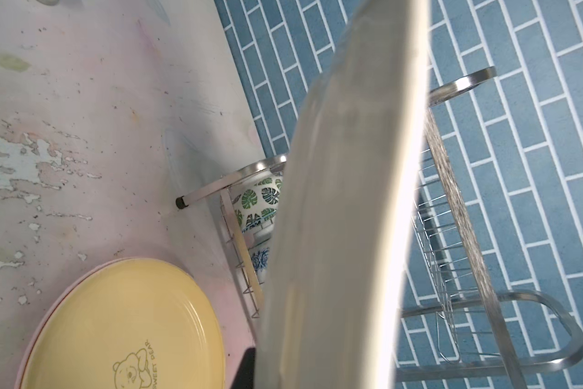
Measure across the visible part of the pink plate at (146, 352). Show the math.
Real span ≈ 19.8 cm
Endpoints: (25, 352), (224, 352)
Span in pixels = 224 − 25 = 199 px
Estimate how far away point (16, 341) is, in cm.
24.2
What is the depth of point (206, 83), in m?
0.591
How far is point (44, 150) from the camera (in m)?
0.300
